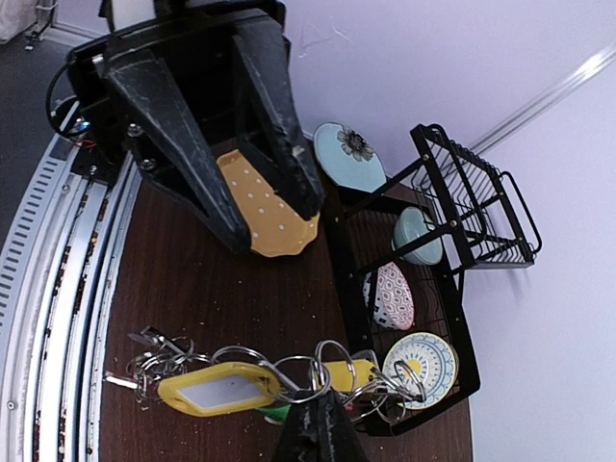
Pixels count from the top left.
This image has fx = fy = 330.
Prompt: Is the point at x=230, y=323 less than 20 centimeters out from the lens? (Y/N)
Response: N

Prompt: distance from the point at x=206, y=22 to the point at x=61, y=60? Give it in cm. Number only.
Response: 53.0

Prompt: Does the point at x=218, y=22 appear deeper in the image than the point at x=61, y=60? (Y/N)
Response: N

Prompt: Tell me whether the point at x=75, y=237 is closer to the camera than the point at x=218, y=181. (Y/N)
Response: N

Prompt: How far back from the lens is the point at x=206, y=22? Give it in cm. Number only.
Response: 10.7

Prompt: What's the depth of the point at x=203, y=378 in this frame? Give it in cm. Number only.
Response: 8.7

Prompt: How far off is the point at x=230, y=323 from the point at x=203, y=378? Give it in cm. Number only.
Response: 33.6

